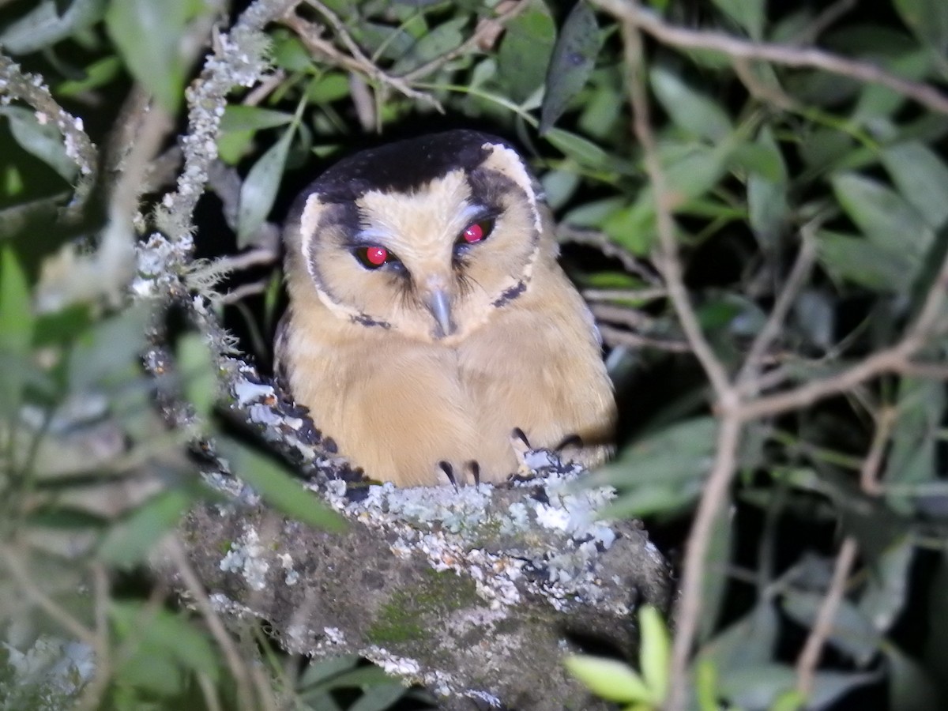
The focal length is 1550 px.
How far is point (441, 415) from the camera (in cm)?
61.9
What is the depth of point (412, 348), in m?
0.635
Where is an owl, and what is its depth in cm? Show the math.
Pixel: (437, 316)
Edge pixels: (351, 156), (517, 469)
Size in pixels = √((517 - 351)² + (469 - 156)²) = 354 px
Actual size ≈ 14.5 cm
Distance from the camera = focal length · actual size / size in pixels = 1550 · 14.5 / 354 = 63.5 cm
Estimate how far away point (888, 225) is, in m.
0.414
